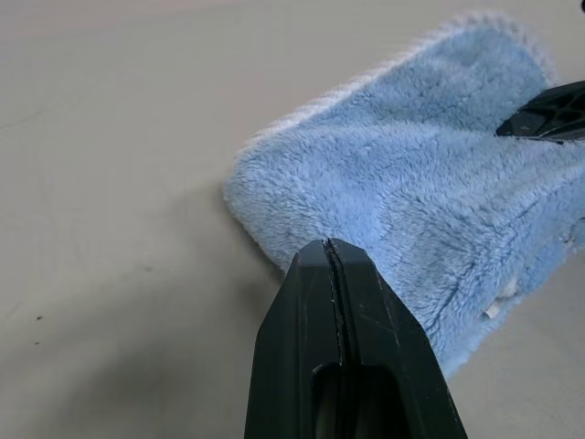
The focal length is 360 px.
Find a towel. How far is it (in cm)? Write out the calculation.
Location: (393, 166)
Edges: (340, 86), (536, 288)
Size in pixels = sqrt((536 - 340)^2 + (288 - 86)^2) = 281 px
True size: about 11.0 cm
Distance from the camera = focal length * true size / size in pixels = 360 * 11.0 / 281 = 14.1 cm
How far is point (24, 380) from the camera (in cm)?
12.4
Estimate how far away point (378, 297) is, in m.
0.070
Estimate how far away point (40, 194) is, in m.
0.193
